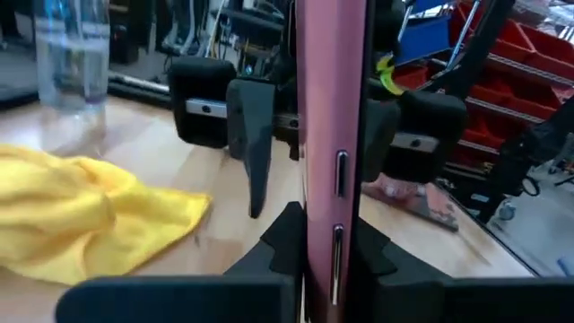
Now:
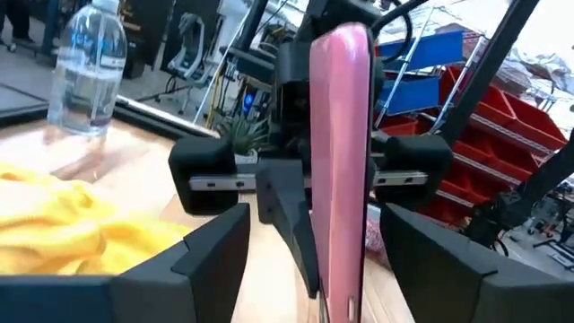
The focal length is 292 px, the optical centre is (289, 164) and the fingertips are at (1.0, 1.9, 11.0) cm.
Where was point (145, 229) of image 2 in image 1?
[156, 197]
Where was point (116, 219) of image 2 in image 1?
[122, 189]
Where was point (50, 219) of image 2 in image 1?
[48, 194]
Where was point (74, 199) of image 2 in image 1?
[74, 173]
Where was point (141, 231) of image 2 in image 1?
[152, 200]
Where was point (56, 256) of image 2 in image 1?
[61, 231]
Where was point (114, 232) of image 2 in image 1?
[123, 203]
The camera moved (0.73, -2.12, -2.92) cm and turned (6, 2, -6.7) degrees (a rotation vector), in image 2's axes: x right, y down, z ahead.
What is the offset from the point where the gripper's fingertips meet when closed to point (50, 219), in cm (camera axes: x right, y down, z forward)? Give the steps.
In image 1: (48, 194)
Lens distortion: small
Without the rotation = (48, 194) rotated by (-6, -2, 6.7) degrees = (24, 196)
Shift in x = 24 - 50 = -26 px
Pixels from centre = 24 - 289 = -265 px
Depth = (focal length * move right - pixels from centre * move ahead) / shift = (292 * 0.73 - (-265) * (-2.92)) / (-26) = (213.16 - 773.8) / (-26) = -560.64 / (-26) = 21.6 cm
Right of the camera ≈ -18.0 cm
Down from the camera ≈ 4.1 cm
Offset = (right, down, depth) - fingertips = (-18.0, 4.1, 21.6) - (1.0, 1.9, 11.0) = (-19.0, 2.2, 10.6) cm
Between the fingers? no
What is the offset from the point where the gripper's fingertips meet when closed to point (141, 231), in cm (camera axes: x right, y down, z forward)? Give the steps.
In image 1: (152, 200)
Lens distortion: small
Without the rotation = (152, 200) rotated by (-6, -2, 6.7) degrees = (132, 215)
Shift in y = 215 - 231 = -16 px
Pixels from centre = 215 - 164 = 51 px
Depth = (focal length * move down - pixels from centre * move ahead) / shift = (292 * (-2.12) - 51 * (-2.92)) / (-16) = (-619.04 - (-148.92)) / (-16) = -470.12 / (-16) = 29.4 cm
Right of the camera ≈ -15.1 cm
Down from the camera ≈ 6.9 cm
Offset = (right, down, depth) - fingertips = (-15.1, 6.9, 29.4) - (1.0, 1.9, 11.0) = (-16.1, 5.0, 18.4) cm
Between the fingers? no
